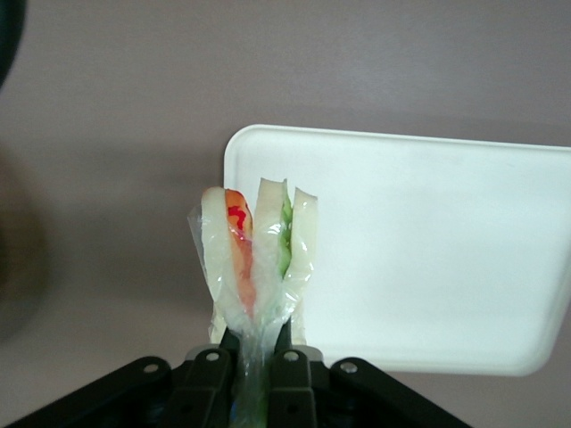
Of the sandwich near (255, 259) and pixel (508, 119), which one is farther from the camera? Answer: pixel (508, 119)
Of pixel (203, 384) and pixel (309, 182), which one is farther from the camera? Answer: pixel (309, 182)
Can you tell how far pixel (74, 178) is from the camera? Answer: 34.4 centimetres
What's the camera depth reading for pixel (348, 318)? Answer: 39.1 centimetres
Tell me the distance from the viewpoint to pixel (179, 294). Answer: 38.3 centimetres
How far into the scene is pixel (89, 288), counting from the camera? Answer: 37.9 centimetres
